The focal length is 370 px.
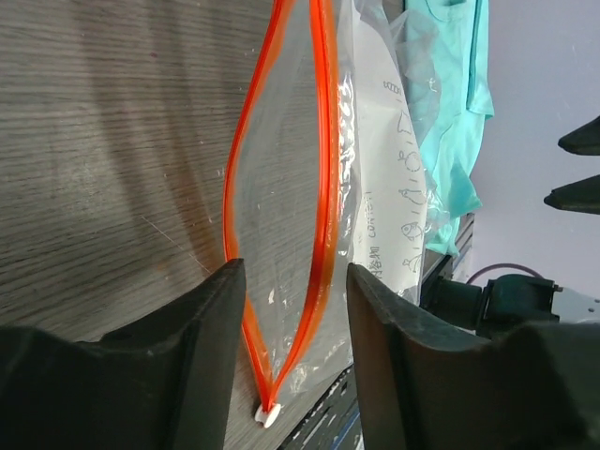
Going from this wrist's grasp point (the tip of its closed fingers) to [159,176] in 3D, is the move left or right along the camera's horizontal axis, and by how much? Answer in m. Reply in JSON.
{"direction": "left", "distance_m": 0.054}

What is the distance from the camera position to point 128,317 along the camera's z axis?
0.474 feet

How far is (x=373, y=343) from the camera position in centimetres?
8.8

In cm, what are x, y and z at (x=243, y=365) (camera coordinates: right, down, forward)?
(-3.3, 7.9, 20.9)

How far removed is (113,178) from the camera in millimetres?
132

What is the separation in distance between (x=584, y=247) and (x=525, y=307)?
0.351 metres

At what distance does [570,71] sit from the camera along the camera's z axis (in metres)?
0.610

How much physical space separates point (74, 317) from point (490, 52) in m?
0.770

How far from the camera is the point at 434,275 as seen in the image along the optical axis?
0.537m

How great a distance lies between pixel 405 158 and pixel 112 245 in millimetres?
126

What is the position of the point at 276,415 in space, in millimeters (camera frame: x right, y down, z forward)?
(-15, 119, 229)

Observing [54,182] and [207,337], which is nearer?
[207,337]

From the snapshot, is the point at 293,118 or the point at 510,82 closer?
the point at 293,118

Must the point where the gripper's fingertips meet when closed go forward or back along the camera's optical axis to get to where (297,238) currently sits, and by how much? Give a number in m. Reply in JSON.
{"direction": "forward", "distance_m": 0.086}

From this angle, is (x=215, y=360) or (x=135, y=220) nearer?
(x=215, y=360)

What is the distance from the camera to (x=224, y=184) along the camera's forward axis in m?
0.177

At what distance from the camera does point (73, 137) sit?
11.9 centimetres

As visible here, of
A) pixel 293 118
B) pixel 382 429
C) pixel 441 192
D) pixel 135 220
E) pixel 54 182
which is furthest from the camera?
pixel 441 192

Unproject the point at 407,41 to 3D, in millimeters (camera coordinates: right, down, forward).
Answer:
(98, -169, 334)

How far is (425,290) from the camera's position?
19.91 inches

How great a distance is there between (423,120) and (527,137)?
43.1 cm

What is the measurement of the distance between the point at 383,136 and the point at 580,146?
0.401 ft

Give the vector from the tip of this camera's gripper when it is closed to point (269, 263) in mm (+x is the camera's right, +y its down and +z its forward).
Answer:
(-16, 5, 66)

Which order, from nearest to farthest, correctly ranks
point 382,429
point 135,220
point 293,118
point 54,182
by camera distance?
point 382,429 → point 54,182 → point 135,220 → point 293,118

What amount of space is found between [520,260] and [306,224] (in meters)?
0.681

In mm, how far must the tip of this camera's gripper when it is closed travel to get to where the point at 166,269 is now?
55

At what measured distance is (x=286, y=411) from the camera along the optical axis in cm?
25.6
